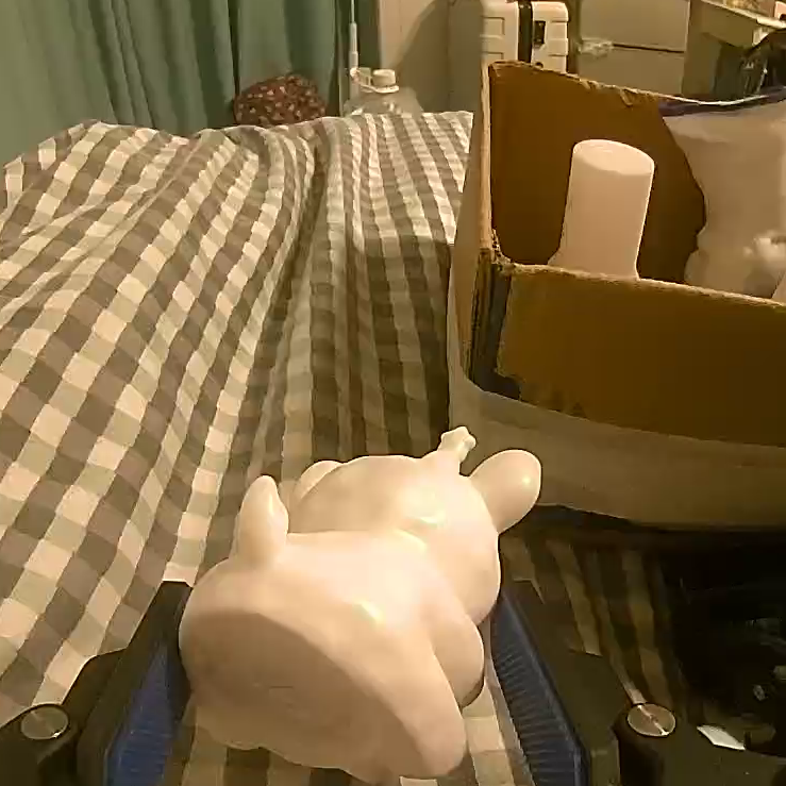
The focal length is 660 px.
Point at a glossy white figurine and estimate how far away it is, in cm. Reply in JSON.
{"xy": [330, 645], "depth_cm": 8.7}
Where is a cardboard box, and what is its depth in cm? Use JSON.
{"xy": [662, 400], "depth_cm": 16.0}
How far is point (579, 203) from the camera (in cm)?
22.6
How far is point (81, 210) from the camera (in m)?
0.253
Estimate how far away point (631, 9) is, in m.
1.491
